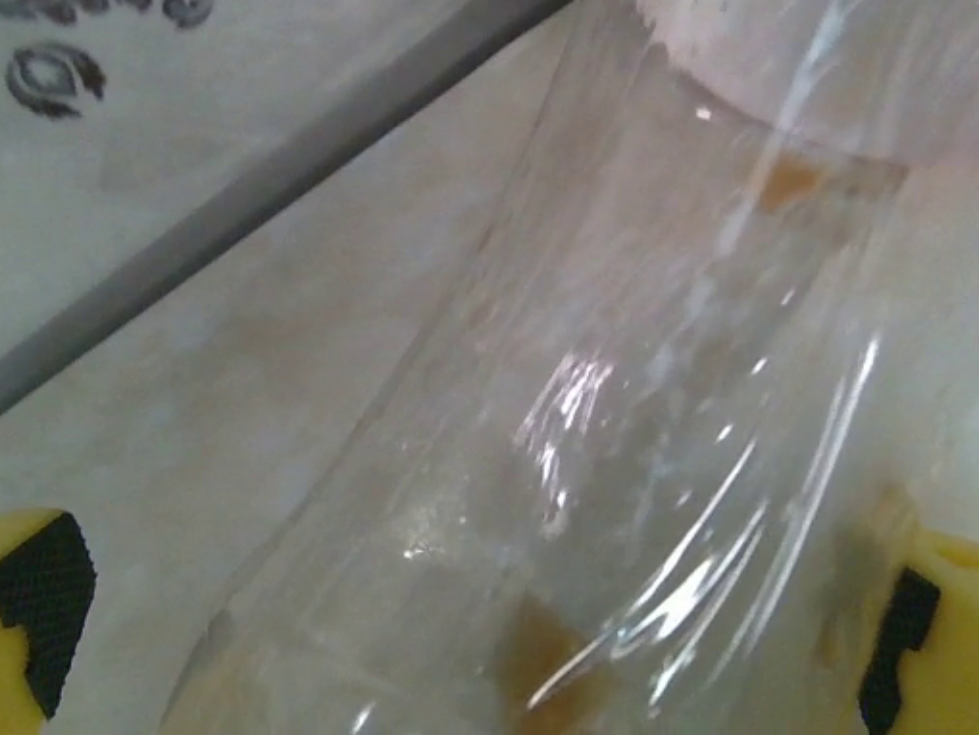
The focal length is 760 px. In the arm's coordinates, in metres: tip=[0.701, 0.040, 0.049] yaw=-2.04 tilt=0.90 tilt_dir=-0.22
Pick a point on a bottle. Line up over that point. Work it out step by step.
Bottle: pixel (620, 508)
Spot straight below the gripper: (506, 565)
Offset right in the picture: about 0.018 m
Offset up in the picture: about 0.008 m
Picture right, in the arm's axes = (cos(yaw), sin(yaw)) = (cos(-2.04), sin(-2.04)) = (-0.452, -0.892)
Picture up, in the arm's axes = (-sin(yaw), cos(yaw)) = (0.892, -0.452)
Move = offset right * picture right + offset up * picture up = 0.018 * (-0.452, -0.892) + 0.008 * (0.892, -0.452) = (-0.001, -0.020) m
Goal = tip + move = (0.701, 0.040) + (-0.001, -0.020) = (0.700, 0.020) m
Length of the move = sqrt((-0.001)^2 + (-0.020)^2) = 0.02002 m
Already lined up (within 0.02 m)? 0.02002 >= 0.02, so no
